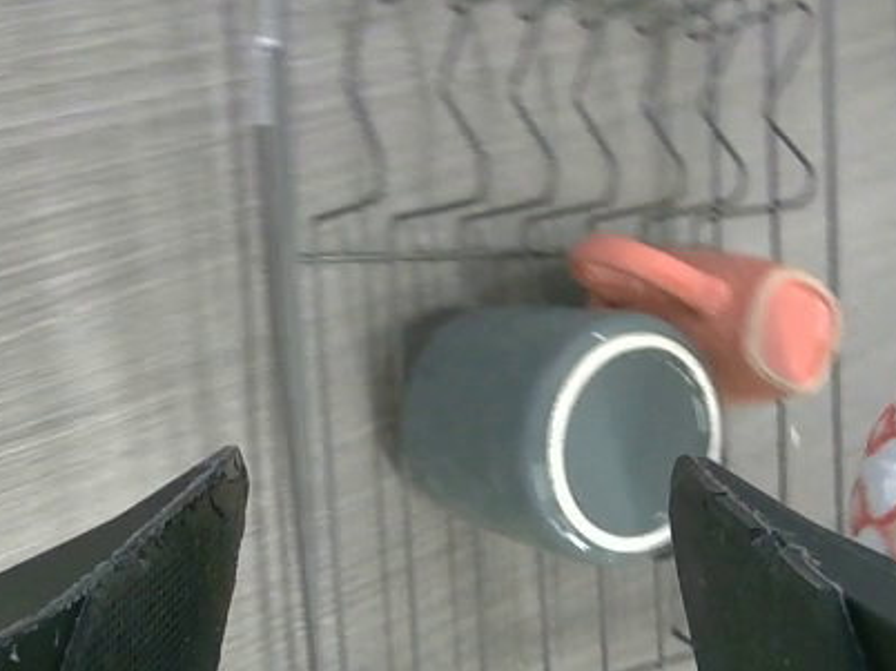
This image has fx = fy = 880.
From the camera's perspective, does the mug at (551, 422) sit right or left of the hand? right
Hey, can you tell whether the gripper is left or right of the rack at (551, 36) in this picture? left
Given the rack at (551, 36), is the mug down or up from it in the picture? down
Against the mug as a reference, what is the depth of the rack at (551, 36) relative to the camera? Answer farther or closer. farther
